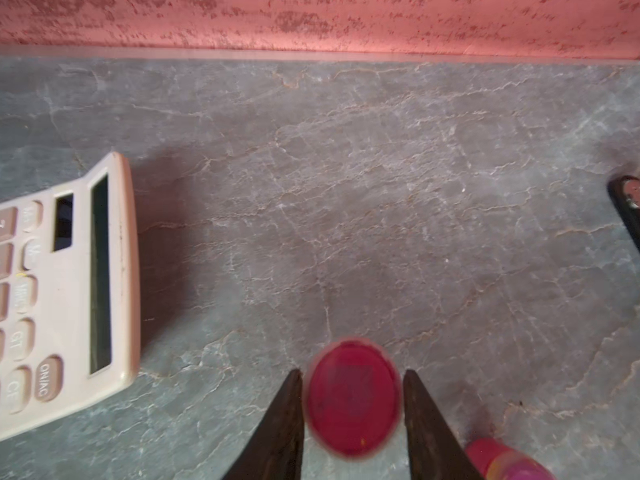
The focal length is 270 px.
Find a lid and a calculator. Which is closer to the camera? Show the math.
Lid: pixel (353, 382), depth ≈ 8.1 cm
Calculator: pixel (57, 255), depth ≈ 14.3 cm
Depths: 8.1 < 14.3
Answer: lid
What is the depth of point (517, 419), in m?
0.167
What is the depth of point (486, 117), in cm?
26.0
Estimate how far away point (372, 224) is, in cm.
20.3
